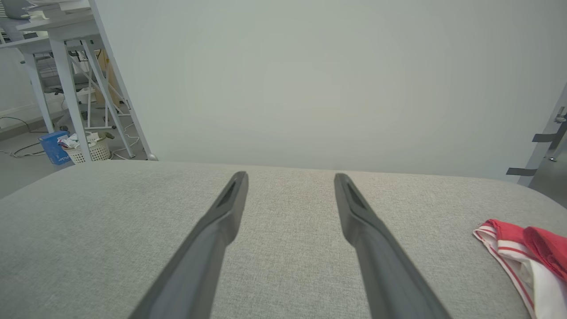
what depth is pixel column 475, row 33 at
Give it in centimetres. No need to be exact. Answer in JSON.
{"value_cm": 41}
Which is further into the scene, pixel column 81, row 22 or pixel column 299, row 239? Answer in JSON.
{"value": "pixel column 81, row 22"}
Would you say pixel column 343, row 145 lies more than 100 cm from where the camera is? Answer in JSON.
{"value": false}
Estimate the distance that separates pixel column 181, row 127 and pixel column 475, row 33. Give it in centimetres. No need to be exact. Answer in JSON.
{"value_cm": 81}
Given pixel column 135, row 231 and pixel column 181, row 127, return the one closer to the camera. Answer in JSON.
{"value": "pixel column 135, row 231"}
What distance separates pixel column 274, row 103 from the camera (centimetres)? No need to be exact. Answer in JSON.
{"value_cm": 60}
